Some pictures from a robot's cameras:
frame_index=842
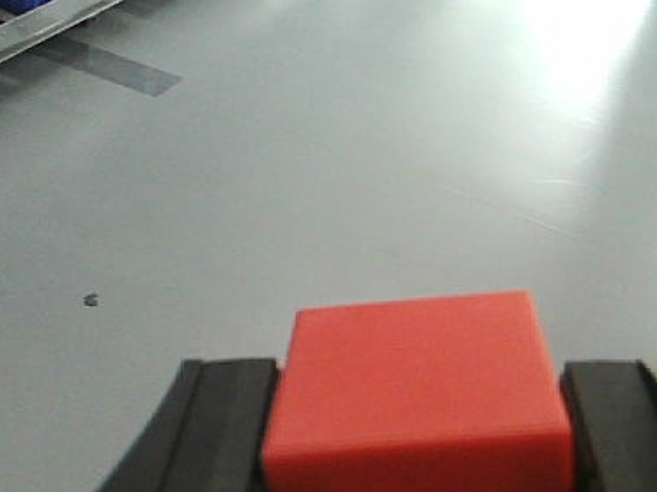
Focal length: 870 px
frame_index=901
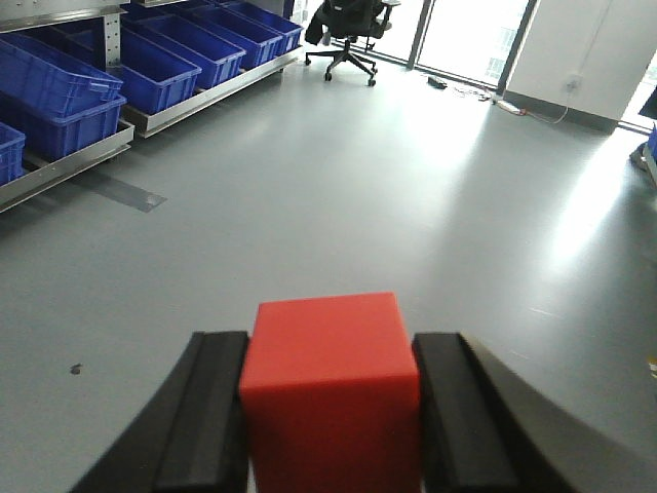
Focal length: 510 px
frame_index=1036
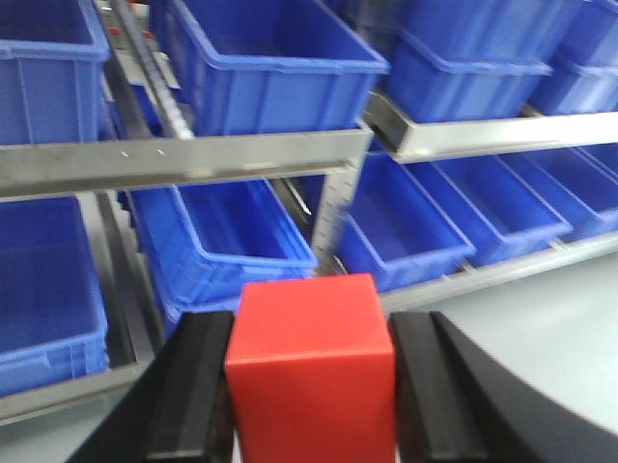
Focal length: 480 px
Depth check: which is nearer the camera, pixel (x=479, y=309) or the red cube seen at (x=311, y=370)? Between the red cube seen at (x=311, y=370) and pixel (x=479, y=309), the nearer to the camera turns out to be the red cube seen at (x=311, y=370).
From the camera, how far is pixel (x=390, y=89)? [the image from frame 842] Pixel (x=390, y=89) has a depth from the camera of 2.48 m.
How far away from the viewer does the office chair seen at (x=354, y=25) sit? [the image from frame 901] The office chair seen at (x=354, y=25) appears at a camera distance of 3.78 m.
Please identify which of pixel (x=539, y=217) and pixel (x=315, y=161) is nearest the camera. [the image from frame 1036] Measured from the camera, the closer of pixel (x=539, y=217) and pixel (x=315, y=161) is pixel (x=315, y=161).
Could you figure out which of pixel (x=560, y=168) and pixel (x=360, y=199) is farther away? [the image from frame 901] Of the pair pixel (x=560, y=168) and pixel (x=360, y=199), the one farther out is pixel (x=560, y=168).
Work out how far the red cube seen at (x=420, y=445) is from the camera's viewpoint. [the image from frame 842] Along the camera's viewing axis, the red cube seen at (x=420, y=445) is 0.09 m out.
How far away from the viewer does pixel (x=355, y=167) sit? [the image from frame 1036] The distance from the camera to pixel (x=355, y=167) comes out to 1.03 m.
